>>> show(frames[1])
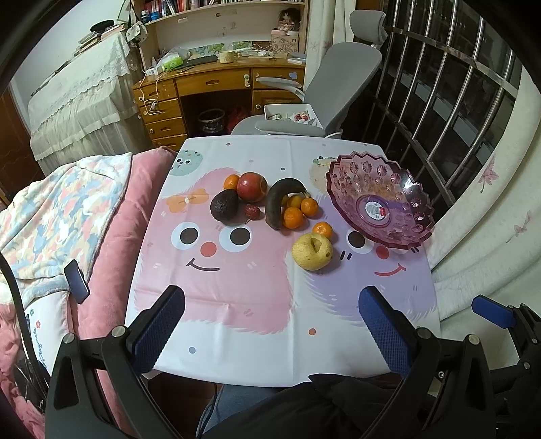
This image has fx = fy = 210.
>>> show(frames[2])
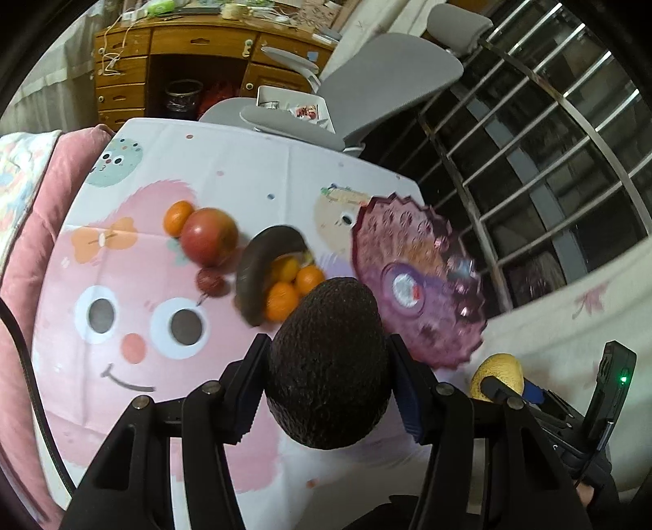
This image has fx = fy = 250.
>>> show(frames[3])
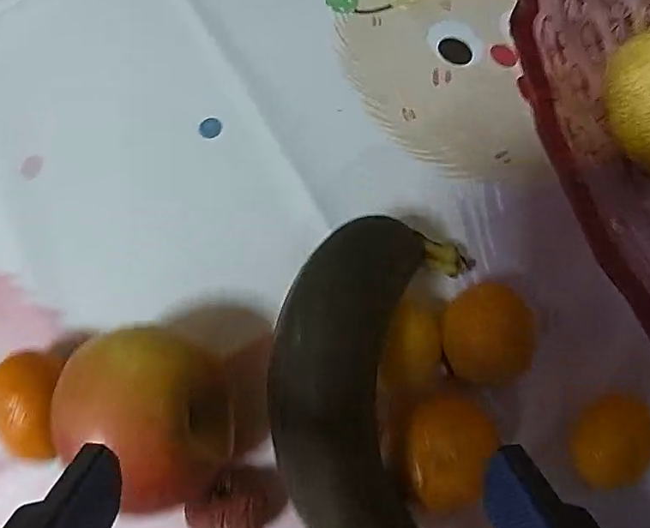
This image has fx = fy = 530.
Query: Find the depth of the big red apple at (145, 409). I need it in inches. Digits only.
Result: 5.9
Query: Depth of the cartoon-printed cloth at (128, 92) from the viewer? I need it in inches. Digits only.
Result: 9.3
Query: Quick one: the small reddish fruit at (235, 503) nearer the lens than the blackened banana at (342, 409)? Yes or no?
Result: no
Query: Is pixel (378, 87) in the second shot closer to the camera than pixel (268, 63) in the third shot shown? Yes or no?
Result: no
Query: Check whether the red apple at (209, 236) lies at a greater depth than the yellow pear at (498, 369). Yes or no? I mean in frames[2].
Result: yes
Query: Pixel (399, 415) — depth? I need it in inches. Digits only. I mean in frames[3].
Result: 7.2
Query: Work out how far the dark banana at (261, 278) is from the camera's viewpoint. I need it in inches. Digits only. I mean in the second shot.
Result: 9.8
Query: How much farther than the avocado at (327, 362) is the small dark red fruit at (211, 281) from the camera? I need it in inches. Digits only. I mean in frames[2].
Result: 6.9
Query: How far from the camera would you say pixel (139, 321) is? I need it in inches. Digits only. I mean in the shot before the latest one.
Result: 8.7
